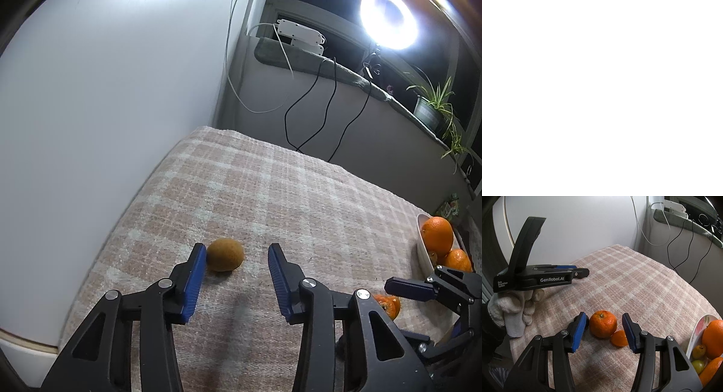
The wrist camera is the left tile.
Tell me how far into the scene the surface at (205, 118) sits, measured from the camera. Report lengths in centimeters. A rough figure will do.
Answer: Roughly 37 centimeters
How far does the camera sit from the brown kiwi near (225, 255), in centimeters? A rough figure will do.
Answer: Roughly 12 centimeters
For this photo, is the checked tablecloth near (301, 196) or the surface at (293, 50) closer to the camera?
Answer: The checked tablecloth near (301, 196)
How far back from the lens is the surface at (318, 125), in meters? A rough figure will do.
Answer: Roughly 0.48 meters
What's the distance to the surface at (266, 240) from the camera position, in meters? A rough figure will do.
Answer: Roughly 0.16 meters
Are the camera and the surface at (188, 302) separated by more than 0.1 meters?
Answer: No
